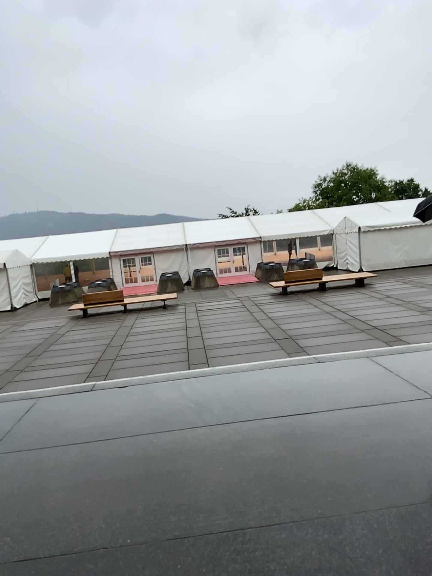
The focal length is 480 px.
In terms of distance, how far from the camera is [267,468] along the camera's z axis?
2941 millimetres

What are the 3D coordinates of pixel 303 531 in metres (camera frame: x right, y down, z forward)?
(0.41, 1.17, 2.28)

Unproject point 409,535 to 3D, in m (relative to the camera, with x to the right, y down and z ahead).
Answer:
(0.88, 1.14, 2.18)

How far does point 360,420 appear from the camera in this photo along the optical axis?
3500 mm

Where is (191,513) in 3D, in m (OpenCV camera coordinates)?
(-0.14, 1.20, 2.54)

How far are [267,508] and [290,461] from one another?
535mm

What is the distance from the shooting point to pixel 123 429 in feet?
12.4

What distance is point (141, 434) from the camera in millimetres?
3650

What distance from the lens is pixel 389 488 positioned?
2574 mm

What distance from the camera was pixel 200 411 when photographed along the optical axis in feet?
13.1

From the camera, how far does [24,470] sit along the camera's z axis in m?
3.22

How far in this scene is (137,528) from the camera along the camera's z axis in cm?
245

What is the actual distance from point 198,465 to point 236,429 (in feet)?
1.86

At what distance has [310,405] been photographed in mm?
3896
